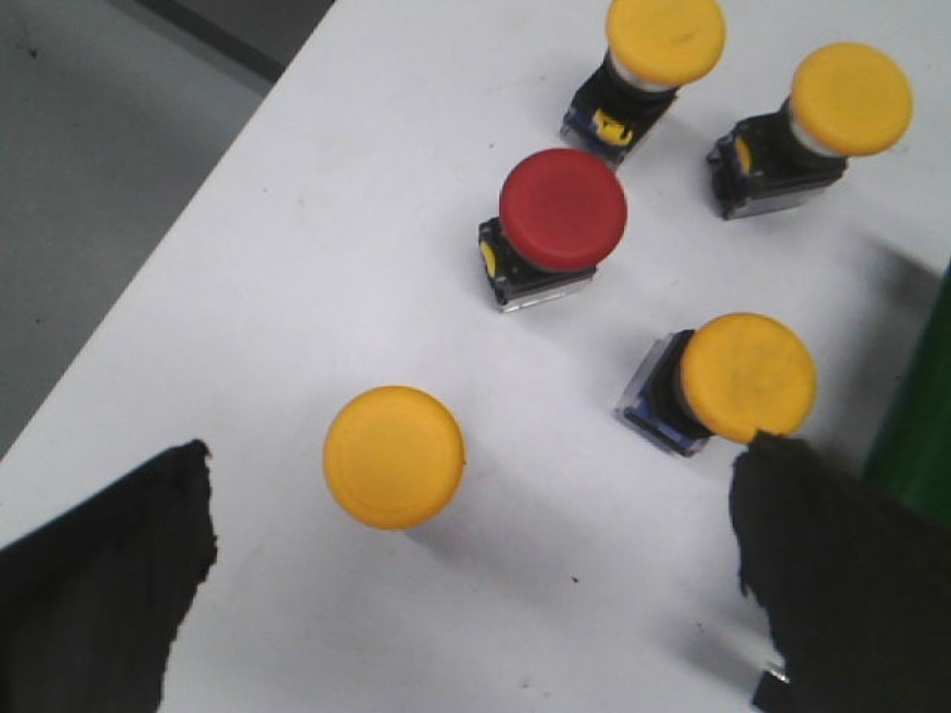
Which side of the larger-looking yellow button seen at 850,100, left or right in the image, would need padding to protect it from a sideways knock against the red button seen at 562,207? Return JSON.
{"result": "left"}
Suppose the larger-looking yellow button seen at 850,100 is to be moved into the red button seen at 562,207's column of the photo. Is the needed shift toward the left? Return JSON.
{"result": "yes"}
